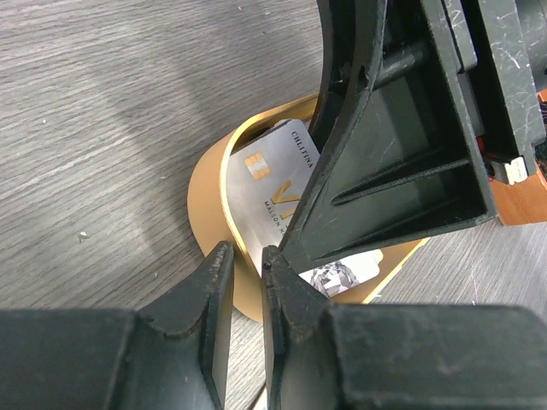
how far away is the spot at pixel <188, 135> from the camera in this shot Answer: approximately 18.6 cm
The spot at pixel <406, 301> — depth? Answer: approximately 26.4 cm
Give the depth of the spot at pixel <456, 196> relative to the camera. Answer: approximately 14.4 cm
Relative to the camera, is the spot at pixel <306, 146> nearer than the spot at pixel <188, 327>? (Y/N) Answer: N
i need the depth for the spot at pixel <344, 38> Answer: approximately 16.0 cm
Measure the spot at pixel <507, 266> to the spot at pixel <188, 327>, straight line. Answer: approximately 38.7 cm
